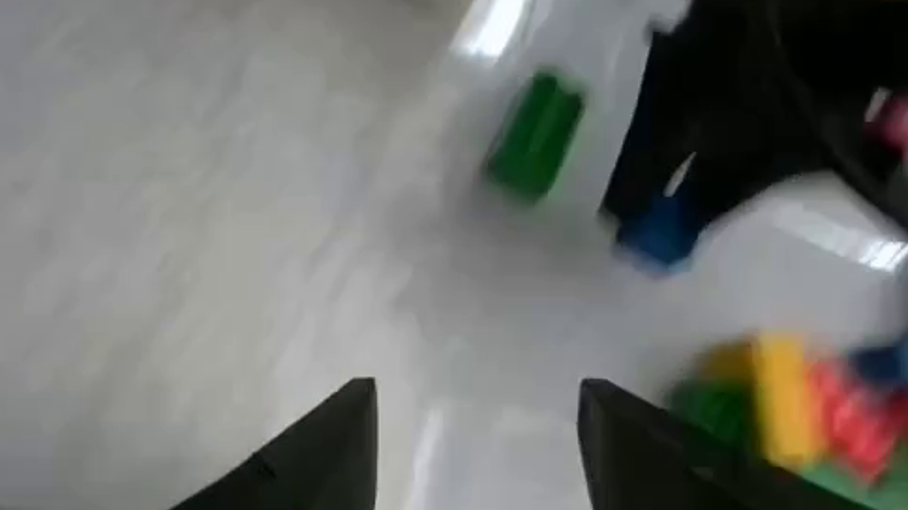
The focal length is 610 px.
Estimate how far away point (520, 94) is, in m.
0.306
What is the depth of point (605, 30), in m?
0.363
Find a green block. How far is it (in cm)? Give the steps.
Pixel: (535, 132)
Edge pixels: (513, 121), (568, 150)
Size in pixels = sqrt((568 - 513)**2 + (150 - 121)**2) = 62 px
Real size ~ 3.0 cm
Depth = focal length * real size / size in pixels = 610 * 3.0 / 62 = 29.5 cm
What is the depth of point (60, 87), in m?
0.235
